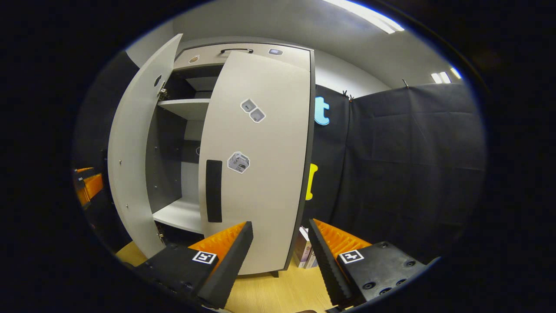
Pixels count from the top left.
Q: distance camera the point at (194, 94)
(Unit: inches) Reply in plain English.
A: About 20.8 inches.
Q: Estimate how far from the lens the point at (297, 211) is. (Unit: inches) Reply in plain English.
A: Roughly 14.3 inches.
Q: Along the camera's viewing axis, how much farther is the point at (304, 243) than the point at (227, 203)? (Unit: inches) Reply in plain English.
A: The point at (304, 243) is farther by 8.3 inches.
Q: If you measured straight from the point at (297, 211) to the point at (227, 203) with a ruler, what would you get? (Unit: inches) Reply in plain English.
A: Looks like 7.5 inches.
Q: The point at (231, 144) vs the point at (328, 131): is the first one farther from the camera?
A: no
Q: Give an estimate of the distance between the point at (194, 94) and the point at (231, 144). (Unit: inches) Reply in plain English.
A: ~20.0 inches
